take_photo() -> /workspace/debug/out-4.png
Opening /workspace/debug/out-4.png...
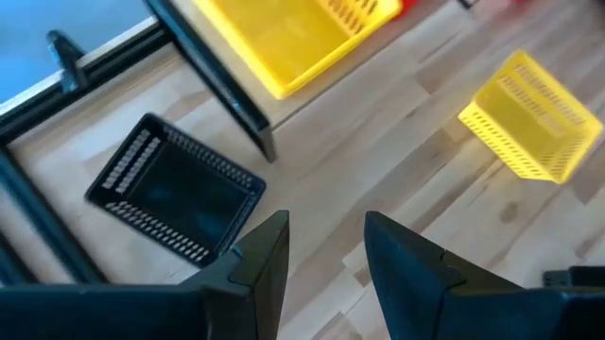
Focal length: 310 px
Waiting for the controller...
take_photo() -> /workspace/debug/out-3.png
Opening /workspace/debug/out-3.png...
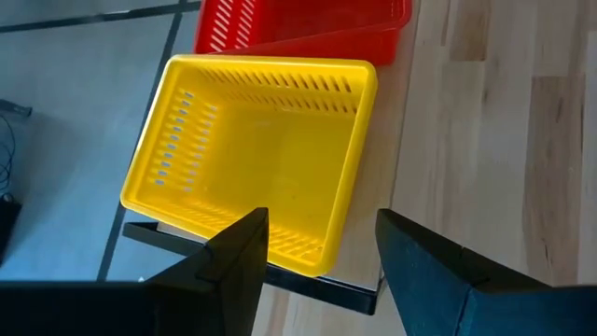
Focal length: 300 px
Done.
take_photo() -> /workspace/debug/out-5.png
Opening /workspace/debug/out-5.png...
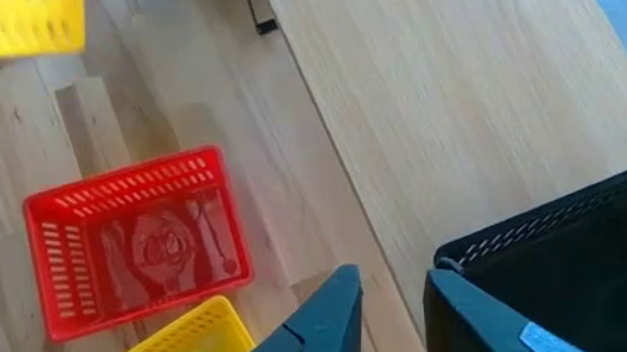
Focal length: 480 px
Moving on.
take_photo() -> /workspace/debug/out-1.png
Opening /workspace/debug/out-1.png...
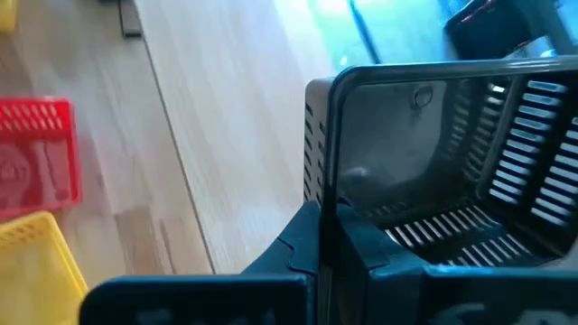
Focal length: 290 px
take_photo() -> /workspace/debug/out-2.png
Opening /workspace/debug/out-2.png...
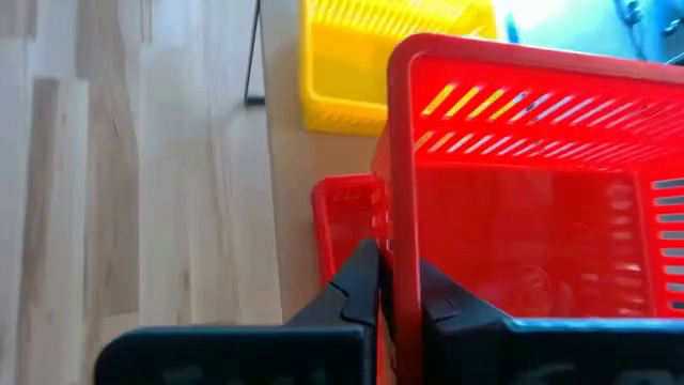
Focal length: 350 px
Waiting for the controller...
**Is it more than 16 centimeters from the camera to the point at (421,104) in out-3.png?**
Yes

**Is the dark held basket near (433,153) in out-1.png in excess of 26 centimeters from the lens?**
No

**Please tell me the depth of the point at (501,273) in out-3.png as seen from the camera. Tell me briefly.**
I'd say 6 centimeters.

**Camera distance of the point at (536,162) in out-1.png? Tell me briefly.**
16 centimeters.

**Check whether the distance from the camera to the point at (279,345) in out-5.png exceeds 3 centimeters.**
Yes

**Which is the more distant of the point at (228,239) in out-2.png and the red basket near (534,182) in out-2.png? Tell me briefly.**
The point at (228,239) in out-2.png, it's more distant.

